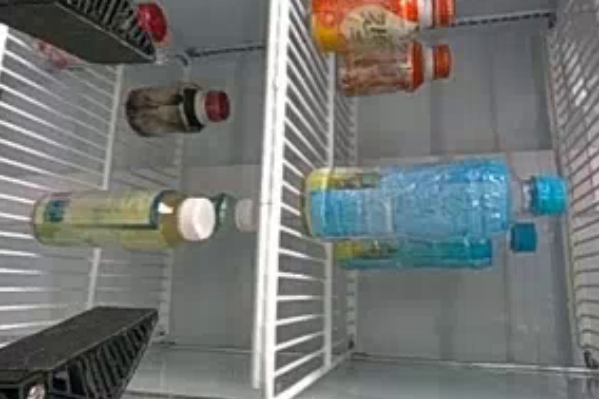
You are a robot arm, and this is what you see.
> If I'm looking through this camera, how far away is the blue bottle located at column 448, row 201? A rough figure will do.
About 355 mm.
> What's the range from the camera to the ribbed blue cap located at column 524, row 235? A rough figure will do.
About 458 mm.
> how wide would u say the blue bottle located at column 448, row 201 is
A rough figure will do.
About 59 mm.
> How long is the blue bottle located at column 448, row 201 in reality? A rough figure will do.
About 203 mm.
